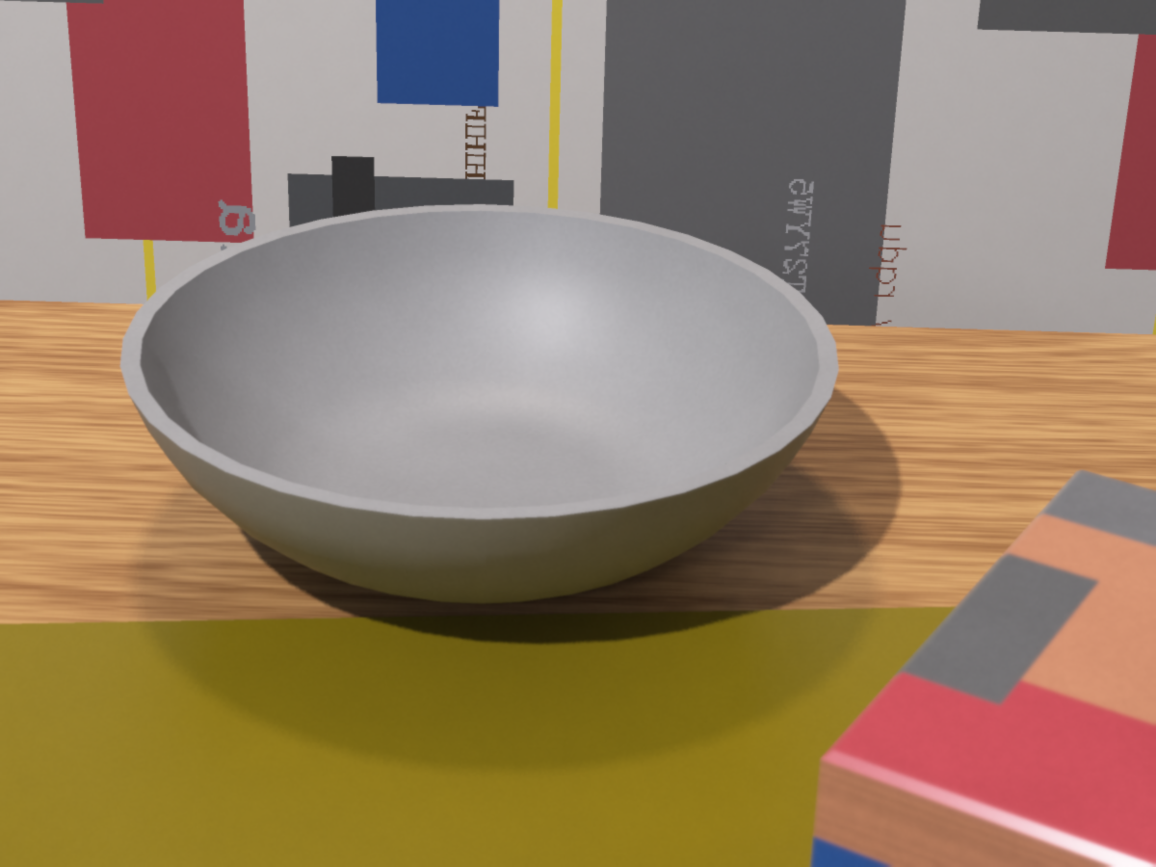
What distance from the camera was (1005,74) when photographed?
692 mm

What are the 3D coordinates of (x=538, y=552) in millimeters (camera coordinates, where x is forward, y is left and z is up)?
(323, 6, -17)

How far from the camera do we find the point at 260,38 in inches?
27.17

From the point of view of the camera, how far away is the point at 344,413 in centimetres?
39.8

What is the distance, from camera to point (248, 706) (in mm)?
331

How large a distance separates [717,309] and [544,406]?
3.5cm

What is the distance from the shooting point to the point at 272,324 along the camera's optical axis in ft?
1.302

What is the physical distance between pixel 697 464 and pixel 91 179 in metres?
0.381

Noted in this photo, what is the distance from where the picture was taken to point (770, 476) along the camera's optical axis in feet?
1.119

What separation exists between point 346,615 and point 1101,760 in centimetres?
17.4

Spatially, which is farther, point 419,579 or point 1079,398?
point 1079,398

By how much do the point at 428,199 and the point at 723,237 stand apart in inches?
3.64

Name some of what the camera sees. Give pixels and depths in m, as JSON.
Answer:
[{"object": "bowl", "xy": [479, 394], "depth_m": 0.407}]

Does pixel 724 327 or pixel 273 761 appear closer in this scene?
pixel 273 761

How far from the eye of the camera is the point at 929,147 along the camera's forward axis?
2.306 feet

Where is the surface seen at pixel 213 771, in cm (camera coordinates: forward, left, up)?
(31.7, 5.0, -4.6)

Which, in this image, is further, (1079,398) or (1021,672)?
(1079,398)

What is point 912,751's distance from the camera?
0.202 meters
